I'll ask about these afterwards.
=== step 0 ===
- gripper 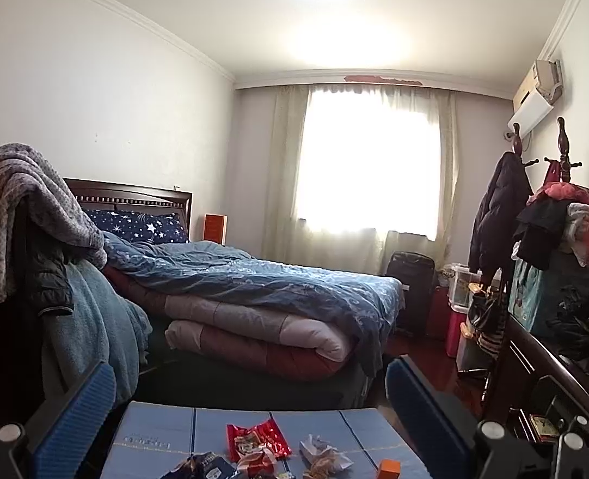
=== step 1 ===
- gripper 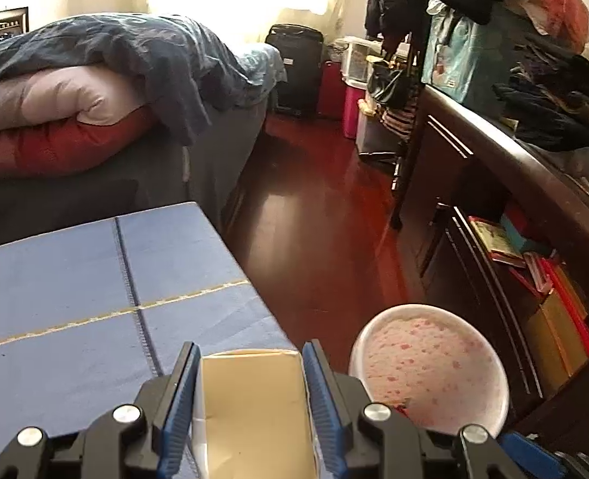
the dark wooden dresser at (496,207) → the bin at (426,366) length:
0.60 m
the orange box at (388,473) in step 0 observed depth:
0.45 m
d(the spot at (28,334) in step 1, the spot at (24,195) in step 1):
0.34 m
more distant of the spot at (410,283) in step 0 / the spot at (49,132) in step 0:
The spot at (410,283) in step 0
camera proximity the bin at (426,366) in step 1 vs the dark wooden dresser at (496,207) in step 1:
The bin
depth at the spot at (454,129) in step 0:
3.07 m
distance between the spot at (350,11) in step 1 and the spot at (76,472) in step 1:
3.09 m
